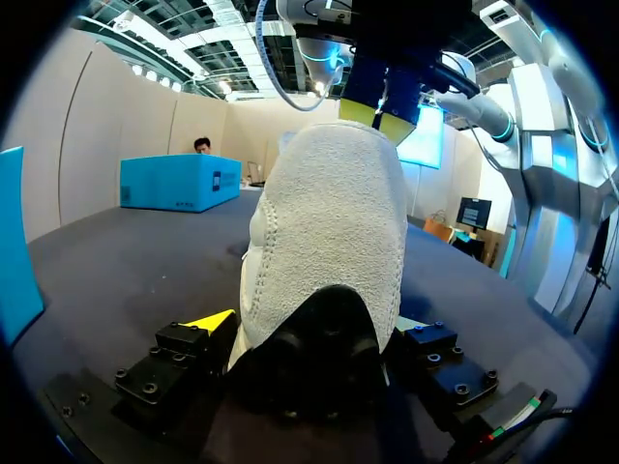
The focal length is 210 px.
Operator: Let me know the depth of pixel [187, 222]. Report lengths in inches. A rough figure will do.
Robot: 14
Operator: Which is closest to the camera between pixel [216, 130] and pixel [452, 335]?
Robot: pixel [452, 335]
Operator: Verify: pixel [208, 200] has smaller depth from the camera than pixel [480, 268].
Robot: No
